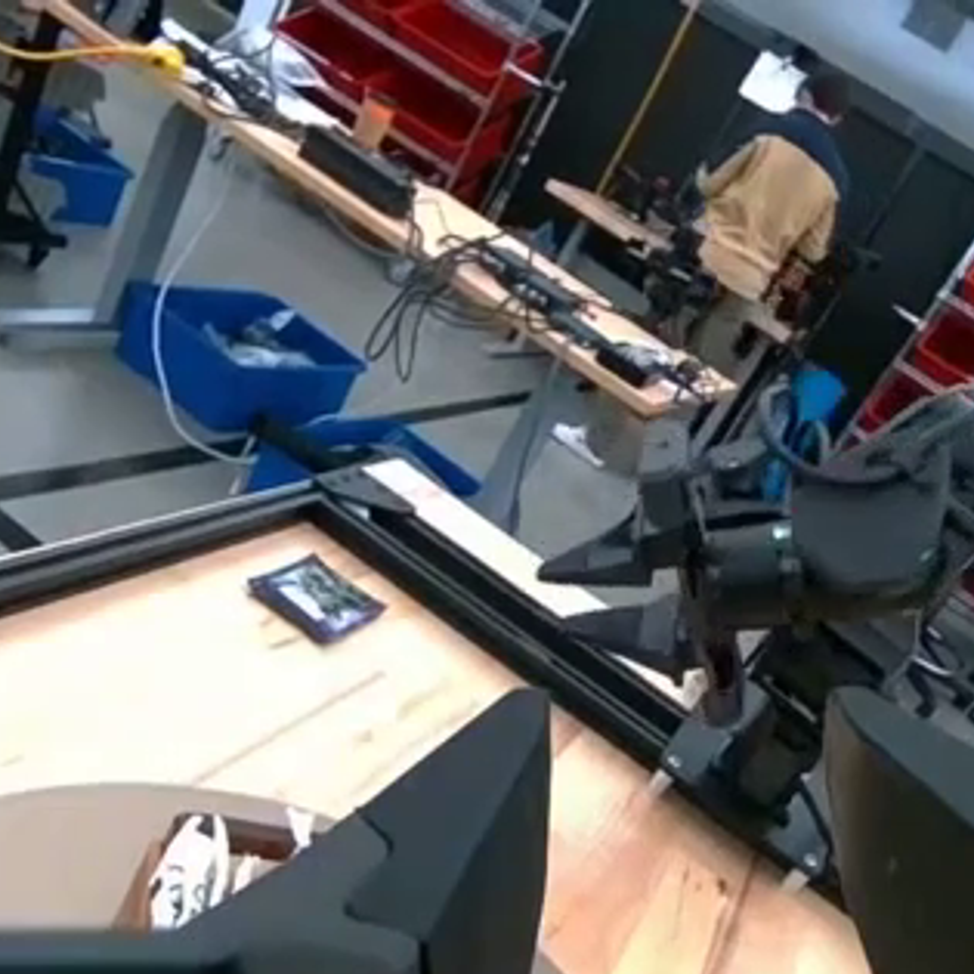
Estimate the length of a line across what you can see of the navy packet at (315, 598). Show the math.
Actual size ≈ 6.5 cm
Endpoints: (275, 569), (357, 630)
Apparent size = √((357 - 275)² + (630 - 569)²) = 102 px
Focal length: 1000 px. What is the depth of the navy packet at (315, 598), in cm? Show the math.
Distance from the camera = focal length · actual size / apparent size = 1000 · 6.5 / 102 = 63.7 cm
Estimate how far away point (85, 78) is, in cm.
280.1
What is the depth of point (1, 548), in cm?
182.7
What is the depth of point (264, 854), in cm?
36.2
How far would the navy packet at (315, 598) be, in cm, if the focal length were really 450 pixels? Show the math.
Distance from the camera = focal length · actual size / apparent size = 450 · 6.5 / 102 = 28.7 cm
